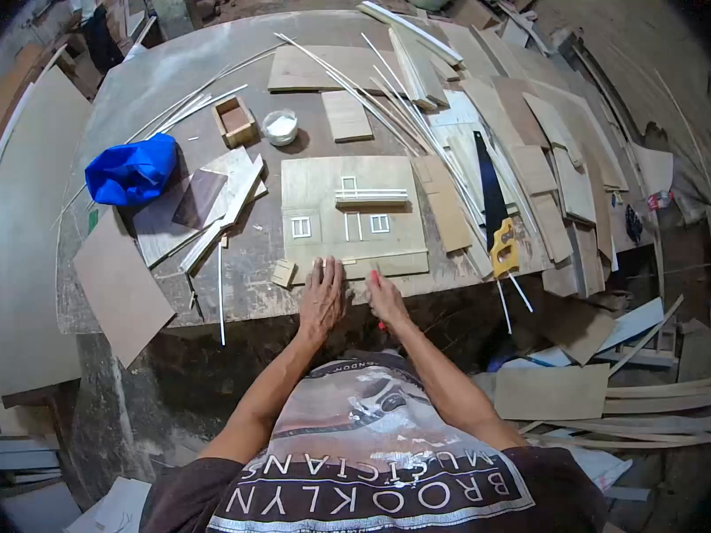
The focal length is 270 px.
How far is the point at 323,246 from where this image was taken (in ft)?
2.019

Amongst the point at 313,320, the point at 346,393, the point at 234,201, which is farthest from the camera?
the point at 234,201

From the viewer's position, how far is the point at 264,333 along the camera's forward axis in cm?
133.2

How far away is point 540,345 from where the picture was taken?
132.6cm

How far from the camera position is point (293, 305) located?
1.954 feet

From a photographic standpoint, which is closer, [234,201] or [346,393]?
[346,393]

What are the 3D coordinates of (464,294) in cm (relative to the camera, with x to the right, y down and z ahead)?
(61.4, 15.4, 144.4)

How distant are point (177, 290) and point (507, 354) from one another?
1660 mm

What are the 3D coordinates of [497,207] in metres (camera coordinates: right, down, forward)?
(0.396, -0.165, 0.675)

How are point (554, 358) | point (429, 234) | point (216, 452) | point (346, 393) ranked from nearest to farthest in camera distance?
point (216, 452), point (346, 393), point (429, 234), point (554, 358)

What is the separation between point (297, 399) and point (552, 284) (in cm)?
81.2

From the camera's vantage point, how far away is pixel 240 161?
0.610 metres

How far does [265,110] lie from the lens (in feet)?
2.158

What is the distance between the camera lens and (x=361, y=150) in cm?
67.5

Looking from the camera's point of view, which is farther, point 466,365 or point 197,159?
point 466,365

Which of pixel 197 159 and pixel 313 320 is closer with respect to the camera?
pixel 313 320

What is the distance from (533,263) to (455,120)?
19.98 inches

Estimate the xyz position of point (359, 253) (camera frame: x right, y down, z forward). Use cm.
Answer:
(1.0, -2.9, 62.2)

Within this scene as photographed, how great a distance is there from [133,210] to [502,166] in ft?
3.573

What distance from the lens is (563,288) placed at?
70.2 cm

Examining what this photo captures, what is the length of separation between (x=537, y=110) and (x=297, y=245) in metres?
1.002

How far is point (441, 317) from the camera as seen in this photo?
147.4 cm

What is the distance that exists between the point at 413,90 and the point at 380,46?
0.248m
